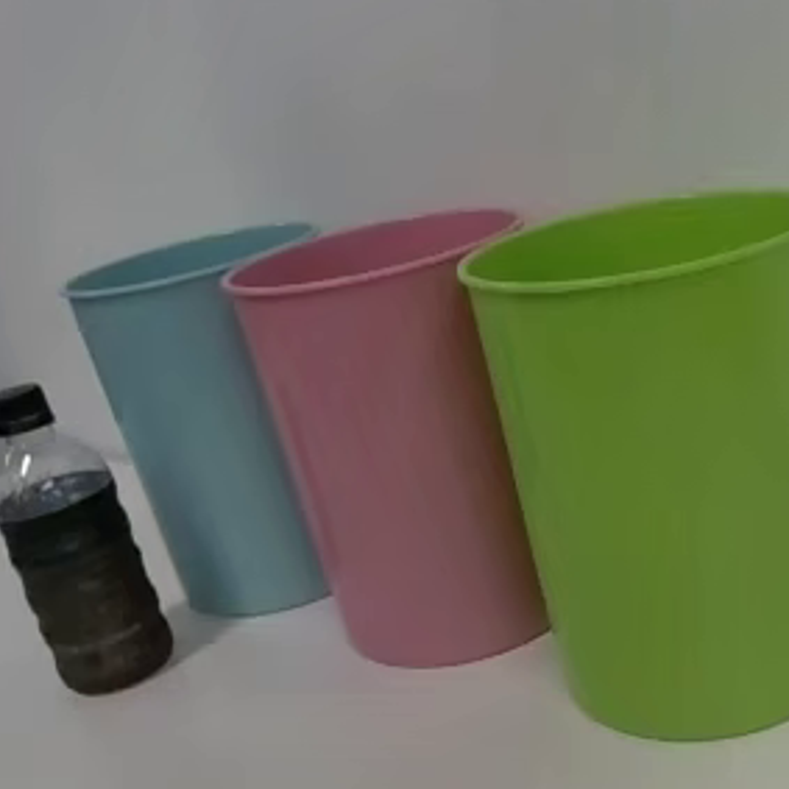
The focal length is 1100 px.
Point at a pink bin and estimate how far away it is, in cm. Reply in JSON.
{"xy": [402, 439], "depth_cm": 54.6}
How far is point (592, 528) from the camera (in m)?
0.477
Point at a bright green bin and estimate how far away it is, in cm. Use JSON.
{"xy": [684, 455], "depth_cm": 44.7}
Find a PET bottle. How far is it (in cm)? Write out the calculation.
Location: (73, 558)
Edges: (11, 388), (125, 690)
Apparent size = √((125 − 11)² + (690 − 388)²) = 323 px
True size ≈ 18.9 cm
Depth = focal length × true size ÷ apparent size = 1100 × 18.9 ÷ 323 = 64.4 cm
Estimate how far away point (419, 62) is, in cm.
63.4
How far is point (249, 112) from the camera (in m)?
0.731
